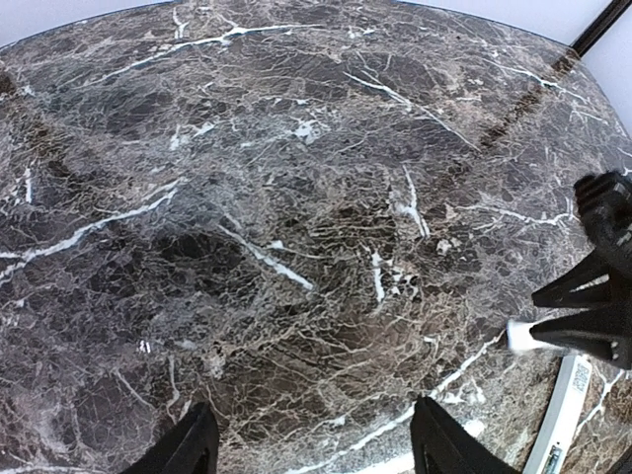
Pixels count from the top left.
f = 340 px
The camera sees pixel (401, 281) at a depth of 0.264 meters.
From the camera's viewpoint, the closer of pixel (106, 327) and pixel (188, 112) is pixel (106, 327).
By my estimate, pixel (305, 14) is 0.361 meters from the camera.
The image puts pixel (258, 414) at a depth of 0.213 meters.
The depth of pixel (430, 36) is 0.393 meters.
